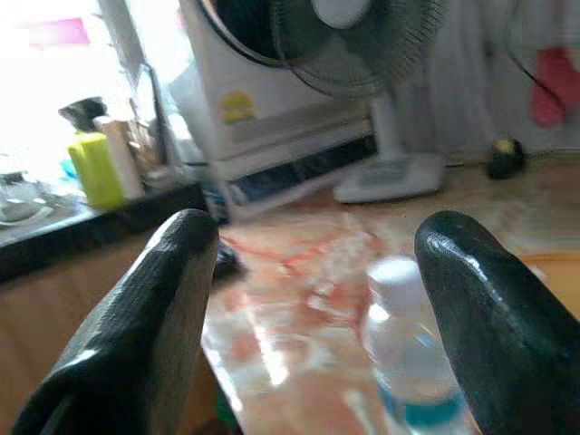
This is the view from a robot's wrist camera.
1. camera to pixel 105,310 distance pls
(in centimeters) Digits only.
6.1
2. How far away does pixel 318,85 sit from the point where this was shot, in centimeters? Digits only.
81.7
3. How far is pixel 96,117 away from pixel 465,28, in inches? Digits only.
45.5
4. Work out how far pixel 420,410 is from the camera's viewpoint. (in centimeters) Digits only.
22.4
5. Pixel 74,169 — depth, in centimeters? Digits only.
106.5
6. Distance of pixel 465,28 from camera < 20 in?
No
